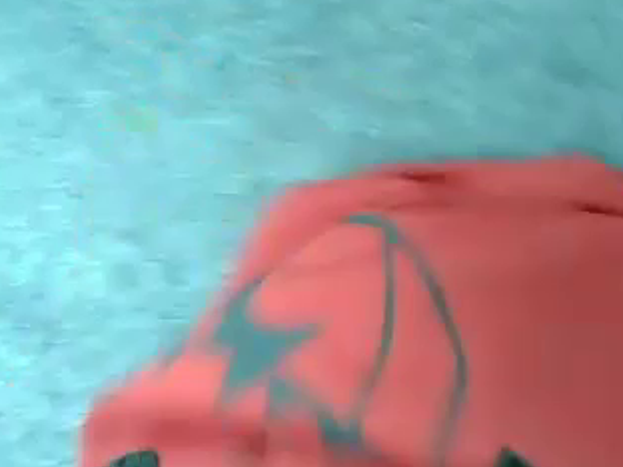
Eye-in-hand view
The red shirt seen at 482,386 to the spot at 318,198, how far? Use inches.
3.1
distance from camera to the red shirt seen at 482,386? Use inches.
8.3
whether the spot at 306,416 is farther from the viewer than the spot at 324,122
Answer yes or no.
no
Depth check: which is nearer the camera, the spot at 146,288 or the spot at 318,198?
spot at 318,198
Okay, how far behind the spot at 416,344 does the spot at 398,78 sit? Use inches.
4.2
